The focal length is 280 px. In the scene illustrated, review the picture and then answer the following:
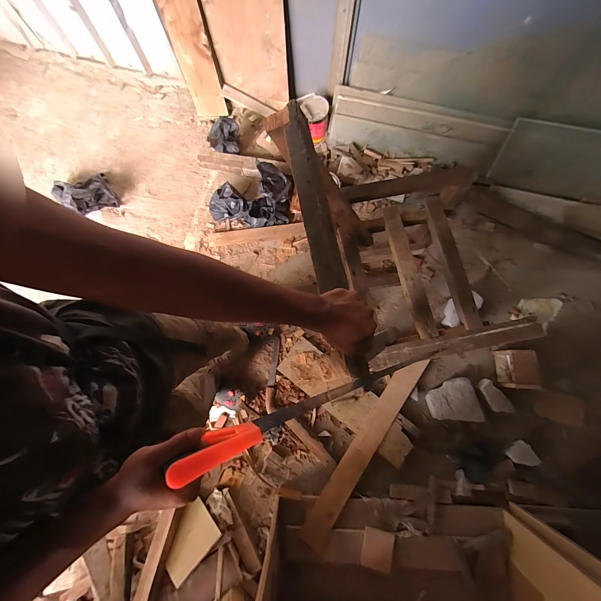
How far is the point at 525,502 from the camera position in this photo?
1125mm

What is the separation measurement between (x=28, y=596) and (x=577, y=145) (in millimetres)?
2136

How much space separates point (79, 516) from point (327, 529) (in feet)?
3.68

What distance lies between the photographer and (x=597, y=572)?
775 millimetres

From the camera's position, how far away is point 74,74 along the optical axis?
175.7 centimetres

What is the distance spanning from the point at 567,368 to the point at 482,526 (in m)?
0.80

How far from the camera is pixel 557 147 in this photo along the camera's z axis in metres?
1.35

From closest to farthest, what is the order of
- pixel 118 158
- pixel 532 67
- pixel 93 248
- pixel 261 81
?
pixel 93 248, pixel 532 67, pixel 261 81, pixel 118 158

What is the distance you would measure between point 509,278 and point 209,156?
1.66 metres

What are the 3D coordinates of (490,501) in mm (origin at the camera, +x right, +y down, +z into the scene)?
(774, 820, 1141)

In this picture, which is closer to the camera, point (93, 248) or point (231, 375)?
point (93, 248)

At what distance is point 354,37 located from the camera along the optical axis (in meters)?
1.26

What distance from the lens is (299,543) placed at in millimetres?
1098

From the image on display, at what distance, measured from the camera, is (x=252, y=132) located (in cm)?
160.1

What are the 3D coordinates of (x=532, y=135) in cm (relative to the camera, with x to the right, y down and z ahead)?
(113.1, -80.5, 136.3)

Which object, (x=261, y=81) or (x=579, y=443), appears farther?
(x=261, y=81)

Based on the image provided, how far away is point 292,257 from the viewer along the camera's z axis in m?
1.43

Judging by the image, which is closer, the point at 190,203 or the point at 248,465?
the point at 248,465

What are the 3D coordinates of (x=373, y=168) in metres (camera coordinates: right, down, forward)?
(0.385, -0.701, 1.486)

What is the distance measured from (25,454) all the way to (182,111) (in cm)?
203.1

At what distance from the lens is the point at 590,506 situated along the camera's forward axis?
43.65 inches

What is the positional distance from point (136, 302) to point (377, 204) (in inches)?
55.66

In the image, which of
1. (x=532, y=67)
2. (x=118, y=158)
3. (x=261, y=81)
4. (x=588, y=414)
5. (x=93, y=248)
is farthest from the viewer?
(x=118, y=158)
